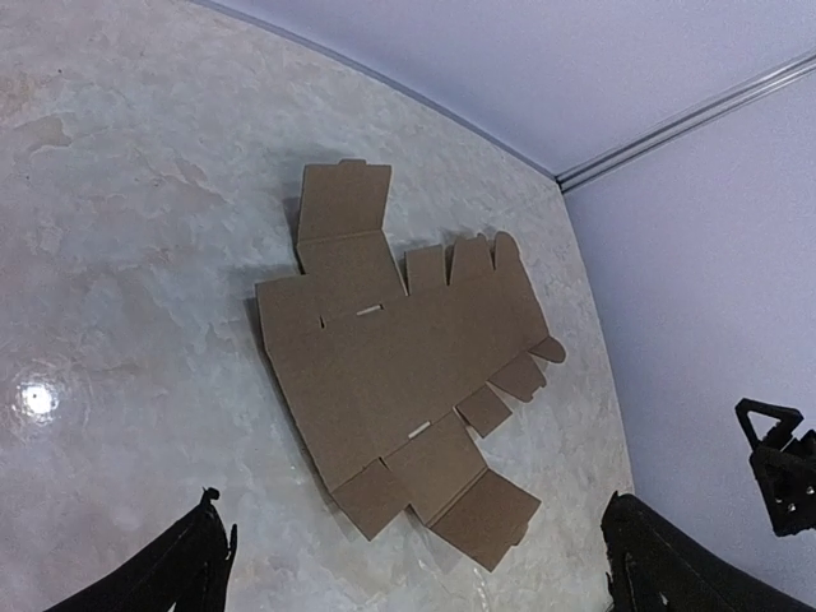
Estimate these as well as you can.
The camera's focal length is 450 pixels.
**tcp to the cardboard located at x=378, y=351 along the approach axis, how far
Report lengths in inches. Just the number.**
9.5

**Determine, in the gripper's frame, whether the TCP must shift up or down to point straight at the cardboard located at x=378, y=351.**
down

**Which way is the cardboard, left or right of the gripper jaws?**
left

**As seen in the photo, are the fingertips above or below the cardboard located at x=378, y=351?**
below

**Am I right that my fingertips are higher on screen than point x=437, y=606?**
yes

